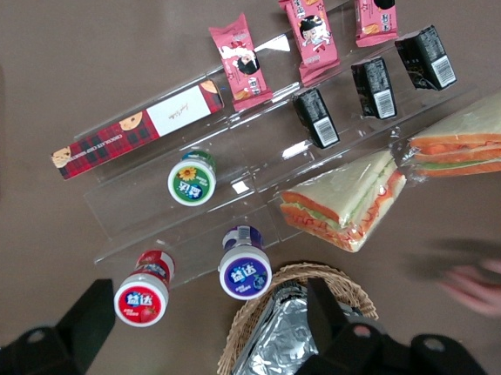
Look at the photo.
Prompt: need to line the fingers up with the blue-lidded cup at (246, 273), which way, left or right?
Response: Right, no doubt.

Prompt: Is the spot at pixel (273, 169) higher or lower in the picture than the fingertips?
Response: The spot at pixel (273, 169) is higher in the picture.

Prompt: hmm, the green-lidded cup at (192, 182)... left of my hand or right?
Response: Pretty sure it's left.

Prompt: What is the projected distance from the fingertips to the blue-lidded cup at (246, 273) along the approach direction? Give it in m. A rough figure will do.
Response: About 0.18 m.

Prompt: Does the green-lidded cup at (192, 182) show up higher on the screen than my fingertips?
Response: Yes.

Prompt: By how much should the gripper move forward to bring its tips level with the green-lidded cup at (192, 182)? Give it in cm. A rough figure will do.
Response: The green-lidded cup at (192, 182) is 24 cm ahead.

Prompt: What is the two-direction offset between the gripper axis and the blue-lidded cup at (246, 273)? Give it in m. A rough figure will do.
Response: You'd move 0.02 m to the right and 0.08 m down.

